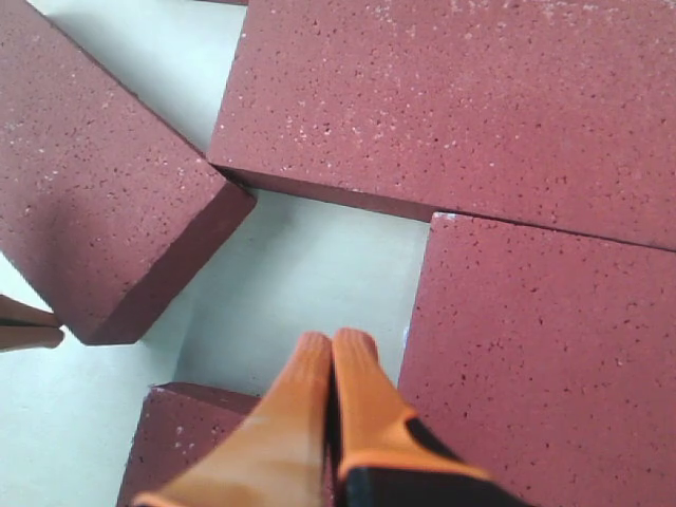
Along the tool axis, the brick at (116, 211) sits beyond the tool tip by eighteen centimetres.
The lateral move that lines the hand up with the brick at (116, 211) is twelve centimetres left.
